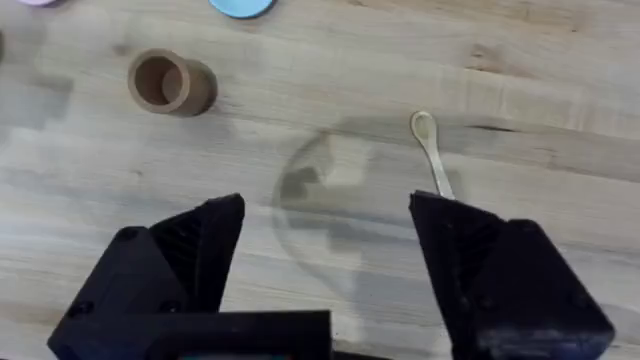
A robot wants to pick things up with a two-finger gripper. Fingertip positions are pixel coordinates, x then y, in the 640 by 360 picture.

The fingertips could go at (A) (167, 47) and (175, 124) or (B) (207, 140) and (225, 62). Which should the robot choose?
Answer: A

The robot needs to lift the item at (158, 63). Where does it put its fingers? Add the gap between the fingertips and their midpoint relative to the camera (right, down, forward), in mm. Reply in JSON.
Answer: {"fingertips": [[162, 124], [186, 47]], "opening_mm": 79, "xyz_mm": [-148, -87, 362]}

